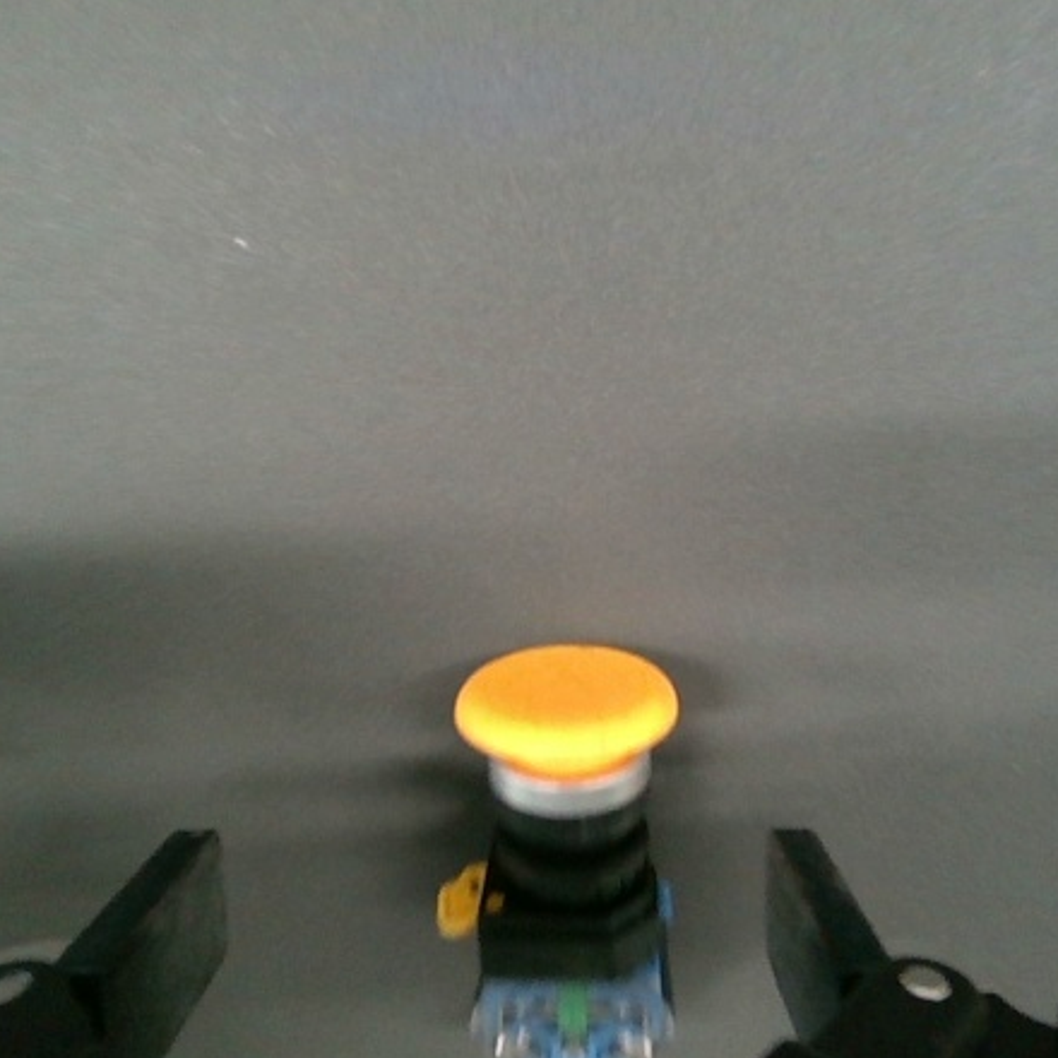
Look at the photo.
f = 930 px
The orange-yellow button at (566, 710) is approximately 39 mm in width.
